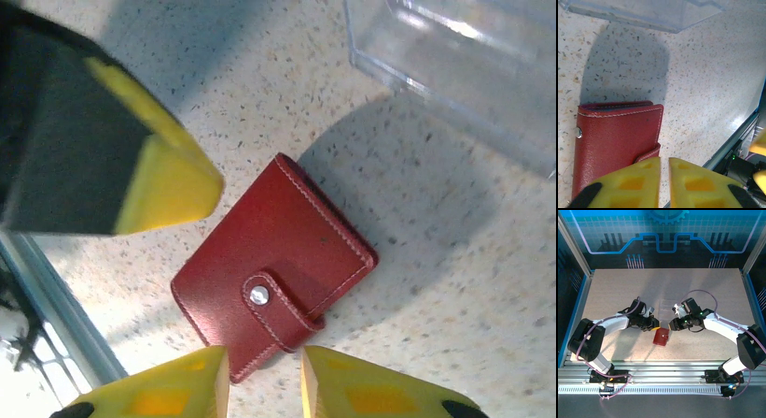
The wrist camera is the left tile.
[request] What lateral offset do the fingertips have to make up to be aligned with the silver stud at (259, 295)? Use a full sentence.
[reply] The TCP must translate sideways to align with the silver stud at (259, 295), by 0.2cm to the left.
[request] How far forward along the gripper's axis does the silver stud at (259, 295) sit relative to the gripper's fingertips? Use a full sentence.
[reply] Along where the gripper points, the separation between its tips and the silver stud at (259, 295) is 7.9cm.
